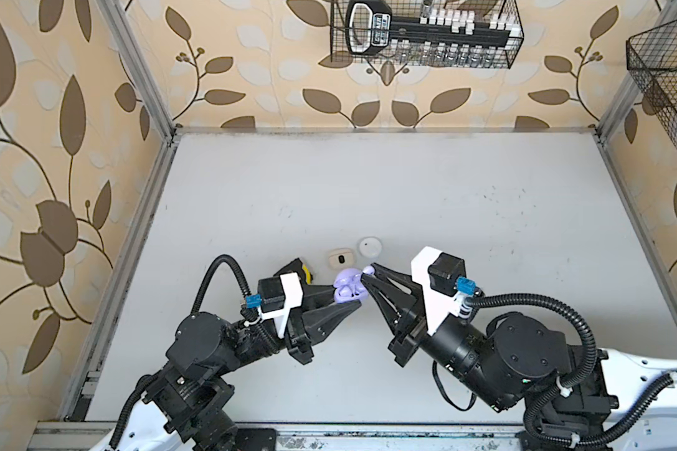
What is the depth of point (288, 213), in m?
1.06
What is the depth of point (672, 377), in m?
0.44
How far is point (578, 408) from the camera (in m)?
0.45
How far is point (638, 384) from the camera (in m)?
0.46
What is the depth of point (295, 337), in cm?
56.1
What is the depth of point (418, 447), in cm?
76.1
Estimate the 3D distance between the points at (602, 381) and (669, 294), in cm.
66.9
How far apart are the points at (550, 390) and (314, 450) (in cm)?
49.9
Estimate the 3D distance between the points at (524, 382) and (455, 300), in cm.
9.2
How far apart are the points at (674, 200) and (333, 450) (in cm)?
87.7
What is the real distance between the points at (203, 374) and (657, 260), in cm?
98.7
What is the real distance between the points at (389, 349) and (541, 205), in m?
0.69
